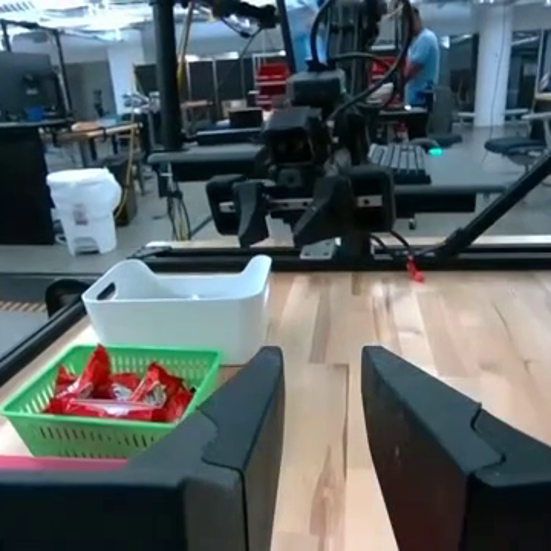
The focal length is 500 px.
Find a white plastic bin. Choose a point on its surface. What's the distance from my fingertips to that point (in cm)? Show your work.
Where the fingertips would meet: at (324, 366), depth ≈ 11.0 cm
White plastic bin: at (156, 311), depth ≈ 50.3 cm
Ahead = object depth − fingertip depth = 50.3 − 11.0 = 39.3 cm
Right of the fingertips ≈ -13.3 cm
Down from the fingertips ≈ 1.3 cm
Total distance = √(ahead² + right² + down²) = √(39.3² + (-13.3)² + 1.3²) = 41.5 cm
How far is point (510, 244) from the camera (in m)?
0.806
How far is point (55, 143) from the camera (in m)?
4.682
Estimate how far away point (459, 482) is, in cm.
6.1
